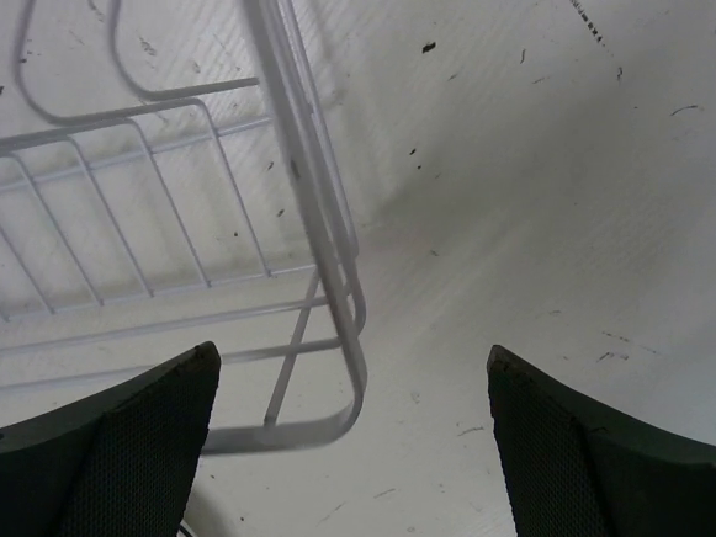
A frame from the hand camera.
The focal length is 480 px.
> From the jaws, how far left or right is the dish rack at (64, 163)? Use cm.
Left 14.3 centimeters.
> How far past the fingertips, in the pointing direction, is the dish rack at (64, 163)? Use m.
0.115 meters.
